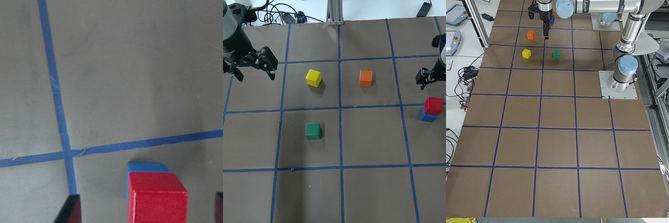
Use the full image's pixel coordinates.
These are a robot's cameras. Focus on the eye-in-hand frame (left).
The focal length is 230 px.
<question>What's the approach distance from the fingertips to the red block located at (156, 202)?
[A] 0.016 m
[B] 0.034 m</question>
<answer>[B]</answer>
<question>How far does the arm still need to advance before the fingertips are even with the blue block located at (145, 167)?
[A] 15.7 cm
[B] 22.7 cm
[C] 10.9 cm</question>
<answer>[C]</answer>
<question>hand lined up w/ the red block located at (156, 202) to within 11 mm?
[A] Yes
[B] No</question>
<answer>[B]</answer>
